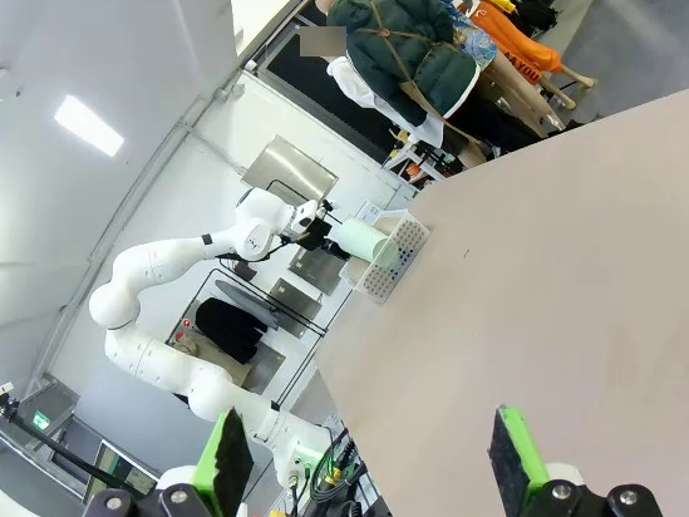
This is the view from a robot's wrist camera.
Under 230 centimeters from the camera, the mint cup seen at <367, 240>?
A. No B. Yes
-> B. Yes
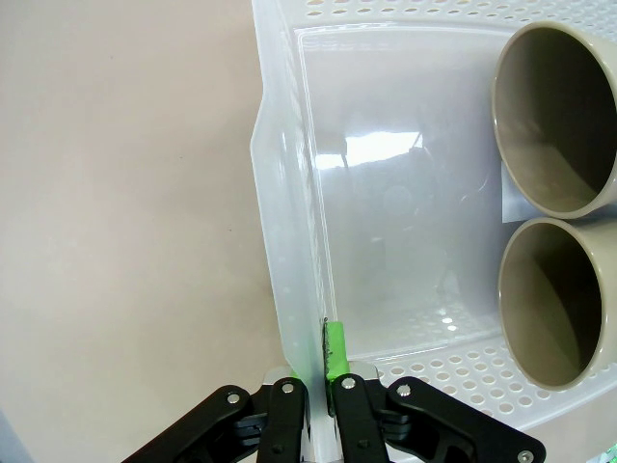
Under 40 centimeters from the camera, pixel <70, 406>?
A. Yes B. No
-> A. Yes
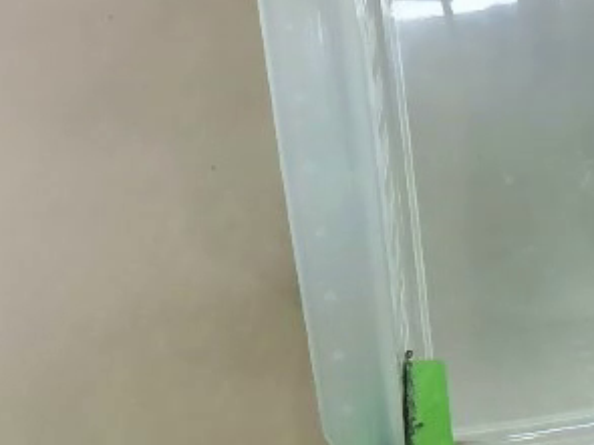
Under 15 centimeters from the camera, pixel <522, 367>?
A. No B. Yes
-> A. No
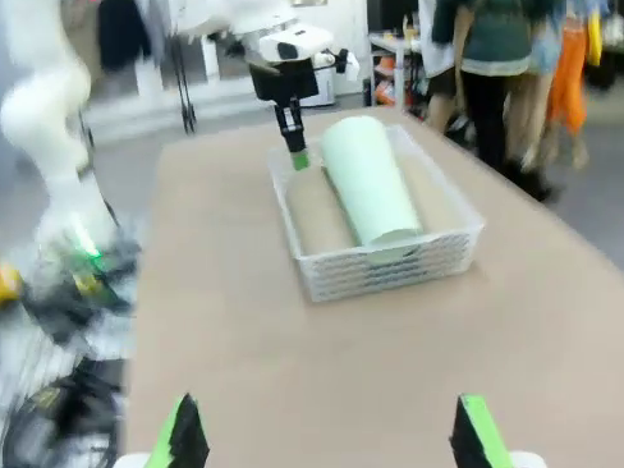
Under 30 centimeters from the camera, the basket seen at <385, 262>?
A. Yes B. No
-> B. No
